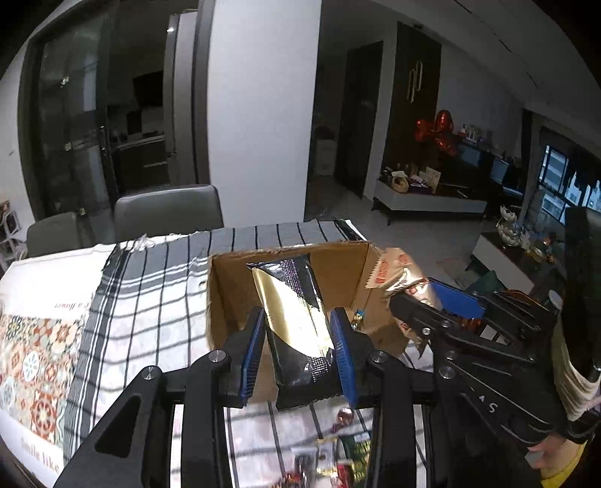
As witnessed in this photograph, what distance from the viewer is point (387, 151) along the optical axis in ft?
7.20

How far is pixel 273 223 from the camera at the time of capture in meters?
1.54

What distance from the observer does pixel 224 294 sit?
318mm

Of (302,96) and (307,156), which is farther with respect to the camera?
(307,156)

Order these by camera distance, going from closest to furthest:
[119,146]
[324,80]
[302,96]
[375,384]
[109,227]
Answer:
[375,384] → [302,96] → [109,227] → [119,146] → [324,80]

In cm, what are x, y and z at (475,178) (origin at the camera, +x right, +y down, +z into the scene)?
(264.0, -114.3, 253.9)

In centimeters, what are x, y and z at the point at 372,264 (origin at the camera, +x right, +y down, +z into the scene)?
(11.3, 1.4, 33.6)

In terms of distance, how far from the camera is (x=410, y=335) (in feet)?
0.46

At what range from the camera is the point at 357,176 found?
288.3 cm

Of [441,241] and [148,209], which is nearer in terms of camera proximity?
[148,209]

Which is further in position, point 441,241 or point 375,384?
point 441,241

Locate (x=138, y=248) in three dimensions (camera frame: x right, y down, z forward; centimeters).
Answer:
(-44.0, -1.9, 52.8)

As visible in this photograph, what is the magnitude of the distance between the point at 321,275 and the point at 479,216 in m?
3.69

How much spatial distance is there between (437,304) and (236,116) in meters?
1.29

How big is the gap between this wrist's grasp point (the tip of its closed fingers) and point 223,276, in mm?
194

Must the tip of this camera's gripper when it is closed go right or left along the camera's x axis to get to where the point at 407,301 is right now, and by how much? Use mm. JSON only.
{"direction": "right", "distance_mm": 72}

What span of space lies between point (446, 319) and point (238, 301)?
285 mm

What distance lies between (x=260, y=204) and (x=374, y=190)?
161.9cm

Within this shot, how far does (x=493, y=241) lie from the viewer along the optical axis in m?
1.44

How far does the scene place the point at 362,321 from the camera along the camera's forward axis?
366mm

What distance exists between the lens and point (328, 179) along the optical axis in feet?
11.12

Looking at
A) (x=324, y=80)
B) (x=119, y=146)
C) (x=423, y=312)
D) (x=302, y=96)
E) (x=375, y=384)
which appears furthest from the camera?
(x=324, y=80)

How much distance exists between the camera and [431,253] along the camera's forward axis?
1954 millimetres

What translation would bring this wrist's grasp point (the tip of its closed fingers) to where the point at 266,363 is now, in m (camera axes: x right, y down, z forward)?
(-0.027, 0.061, 0.057)

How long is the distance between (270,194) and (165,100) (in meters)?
0.99

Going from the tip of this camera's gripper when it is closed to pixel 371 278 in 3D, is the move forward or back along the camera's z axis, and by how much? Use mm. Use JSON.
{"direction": "forward", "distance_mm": 20}

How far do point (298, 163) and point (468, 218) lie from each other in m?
2.92
